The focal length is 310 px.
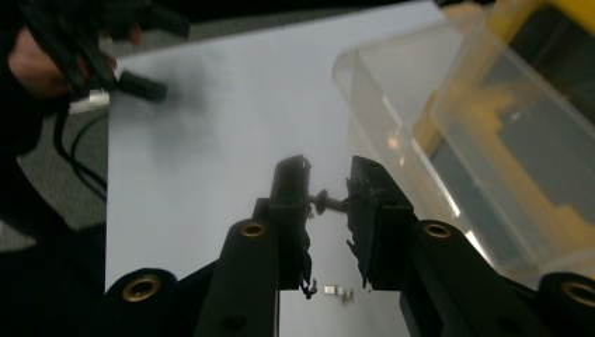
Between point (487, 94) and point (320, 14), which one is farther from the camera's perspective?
point (320, 14)

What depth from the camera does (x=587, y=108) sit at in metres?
0.20

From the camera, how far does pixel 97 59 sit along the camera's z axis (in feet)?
0.86

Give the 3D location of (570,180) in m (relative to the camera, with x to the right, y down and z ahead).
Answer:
(0.133, 0.005, 0.147)

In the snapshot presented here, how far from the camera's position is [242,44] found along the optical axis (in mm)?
440

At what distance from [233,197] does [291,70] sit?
195 mm

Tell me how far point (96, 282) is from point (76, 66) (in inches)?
9.48

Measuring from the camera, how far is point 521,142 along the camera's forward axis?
0.16 m

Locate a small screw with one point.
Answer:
[326, 201]

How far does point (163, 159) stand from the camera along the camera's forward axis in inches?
13.60

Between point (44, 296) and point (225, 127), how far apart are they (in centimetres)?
26.7

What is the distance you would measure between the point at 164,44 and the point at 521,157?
4.001ft

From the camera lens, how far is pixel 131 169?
0.34m

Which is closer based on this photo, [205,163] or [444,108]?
[444,108]

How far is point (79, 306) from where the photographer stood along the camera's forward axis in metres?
0.32

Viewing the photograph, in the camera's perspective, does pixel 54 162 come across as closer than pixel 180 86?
No

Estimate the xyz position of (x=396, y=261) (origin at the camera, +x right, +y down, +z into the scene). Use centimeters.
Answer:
(2.6, 2.4, 7.9)

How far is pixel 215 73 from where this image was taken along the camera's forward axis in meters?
0.41
